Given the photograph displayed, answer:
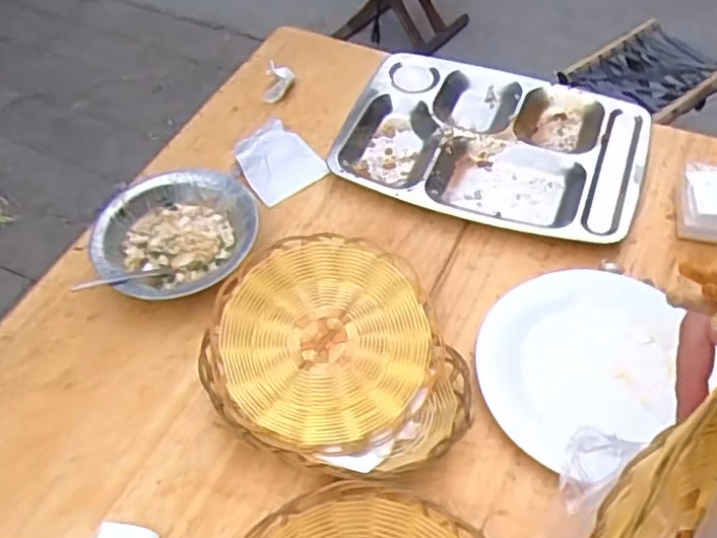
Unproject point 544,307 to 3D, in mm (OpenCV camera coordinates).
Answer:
(184, 38, 674)

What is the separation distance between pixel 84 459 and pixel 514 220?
49.7 centimetres

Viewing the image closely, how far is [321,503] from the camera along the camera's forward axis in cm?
54.8

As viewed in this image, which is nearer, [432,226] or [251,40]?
[432,226]

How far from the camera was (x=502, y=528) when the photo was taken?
1.835 ft

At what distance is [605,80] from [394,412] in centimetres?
102.4

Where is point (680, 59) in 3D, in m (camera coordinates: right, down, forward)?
(0.651, -0.423, 1.381)

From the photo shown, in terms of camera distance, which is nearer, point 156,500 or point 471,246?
point 156,500

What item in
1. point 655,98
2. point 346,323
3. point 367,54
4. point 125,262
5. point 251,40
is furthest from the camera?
point 251,40

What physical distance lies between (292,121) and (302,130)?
0.116 feet

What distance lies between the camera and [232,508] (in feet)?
1.937

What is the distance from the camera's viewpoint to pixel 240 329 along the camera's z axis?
636 mm

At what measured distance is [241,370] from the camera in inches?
24.28

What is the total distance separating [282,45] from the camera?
41.04 inches

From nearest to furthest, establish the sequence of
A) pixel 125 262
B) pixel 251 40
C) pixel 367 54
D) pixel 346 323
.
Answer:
pixel 346 323 → pixel 125 262 → pixel 367 54 → pixel 251 40

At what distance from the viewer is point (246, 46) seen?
6.881 feet

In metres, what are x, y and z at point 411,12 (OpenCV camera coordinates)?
(0.153, -0.738, 1.968)

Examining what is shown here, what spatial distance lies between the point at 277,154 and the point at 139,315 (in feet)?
0.869

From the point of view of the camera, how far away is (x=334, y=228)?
2.563ft

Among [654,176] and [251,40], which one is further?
[251,40]

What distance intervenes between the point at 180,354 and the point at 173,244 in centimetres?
14.0

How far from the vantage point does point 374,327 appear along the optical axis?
0.642 meters

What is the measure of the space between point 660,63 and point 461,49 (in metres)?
0.778
